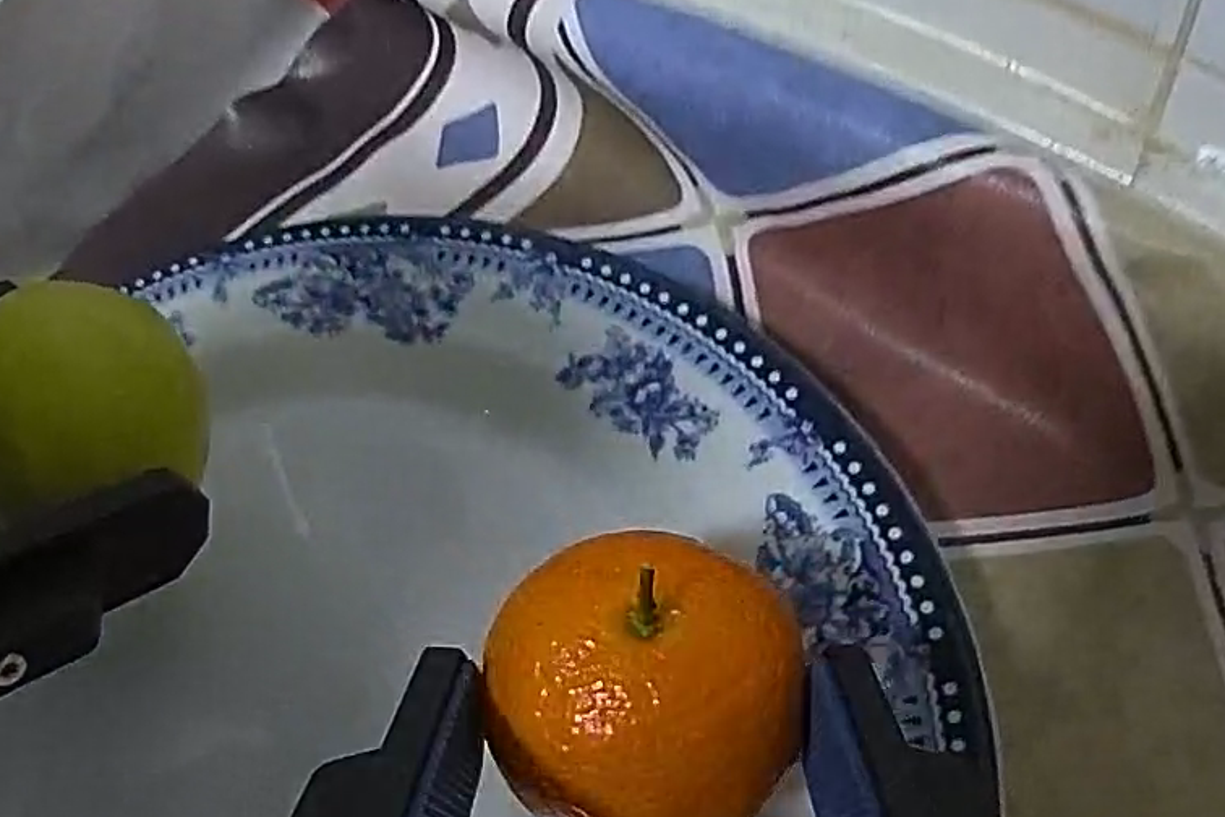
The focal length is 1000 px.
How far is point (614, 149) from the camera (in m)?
0.208
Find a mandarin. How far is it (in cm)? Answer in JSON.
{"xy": [645, 709], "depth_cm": 10.1}
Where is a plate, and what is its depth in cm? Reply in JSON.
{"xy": [467, 295], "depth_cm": 18.8}
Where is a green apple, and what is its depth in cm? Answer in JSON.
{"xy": [62, 401], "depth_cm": 12.8}
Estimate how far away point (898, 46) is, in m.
0.172
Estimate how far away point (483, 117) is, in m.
0.227
